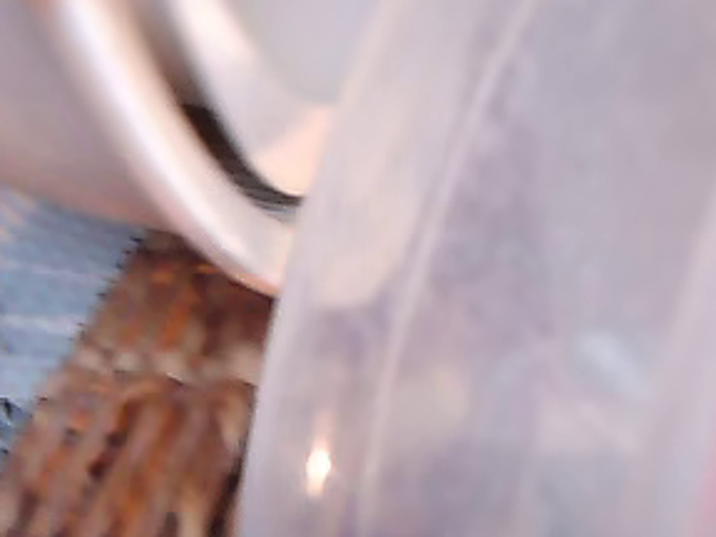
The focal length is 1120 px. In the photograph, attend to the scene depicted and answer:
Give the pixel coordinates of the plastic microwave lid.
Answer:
(610, 381)

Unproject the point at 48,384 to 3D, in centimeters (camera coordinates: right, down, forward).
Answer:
(-9.4, 3.5, 33.7)

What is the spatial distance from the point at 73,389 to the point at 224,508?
0.08 meters

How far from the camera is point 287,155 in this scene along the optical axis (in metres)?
0.24

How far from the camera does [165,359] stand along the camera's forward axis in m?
0.33

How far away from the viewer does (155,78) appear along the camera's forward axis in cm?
18.3

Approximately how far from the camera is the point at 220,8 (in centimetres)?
21.2

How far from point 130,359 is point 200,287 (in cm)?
3.6

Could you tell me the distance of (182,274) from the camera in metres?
0.37

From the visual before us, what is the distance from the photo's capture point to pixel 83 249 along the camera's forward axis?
0.37 meters

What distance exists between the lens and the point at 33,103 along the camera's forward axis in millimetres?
189

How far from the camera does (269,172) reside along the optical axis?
231mm

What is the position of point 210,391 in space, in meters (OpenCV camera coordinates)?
(-0.042, 0.035, 0.315)
